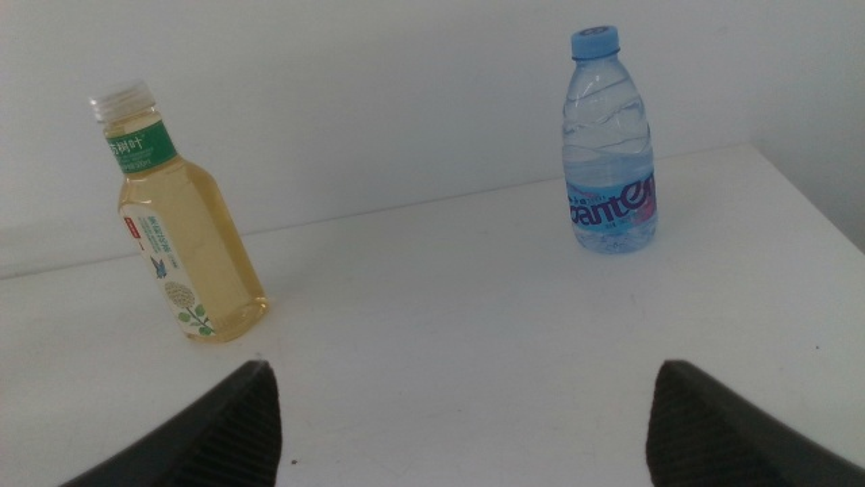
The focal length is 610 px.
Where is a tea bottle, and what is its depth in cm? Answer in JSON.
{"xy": [183, 222], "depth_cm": 44.4}
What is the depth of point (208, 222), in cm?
45.9
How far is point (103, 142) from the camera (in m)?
0.64
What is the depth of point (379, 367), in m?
0.41
